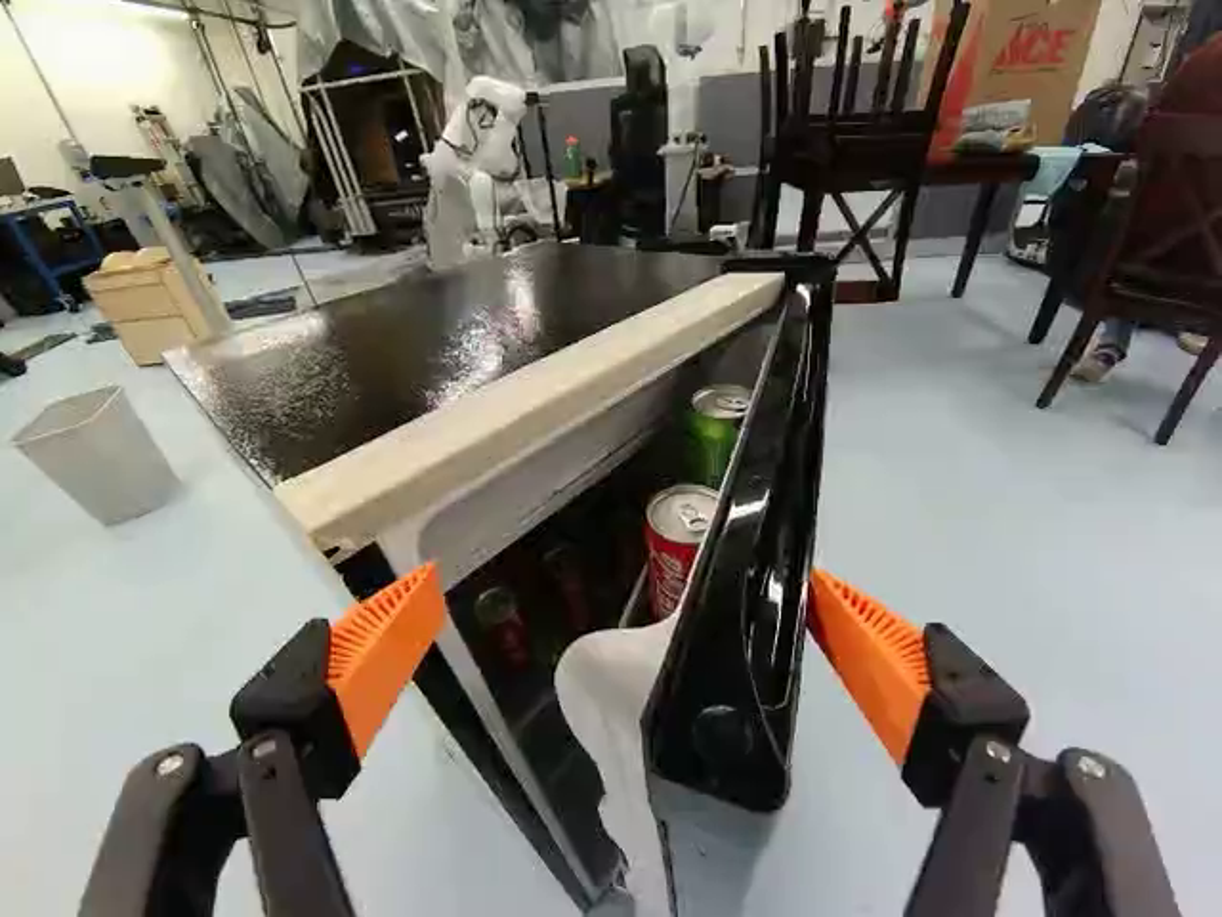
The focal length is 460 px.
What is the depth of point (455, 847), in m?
0.736
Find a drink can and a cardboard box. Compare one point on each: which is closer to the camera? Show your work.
Drink can: at (499, 619), depth ~ 49.8 cm
Cardboard box: at (1024, 48), depth ~ 170.8 cm
Compare the depths: 49.8 < 170.8
Answer: drink can
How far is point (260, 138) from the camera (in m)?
5.623
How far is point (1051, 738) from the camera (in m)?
0.805
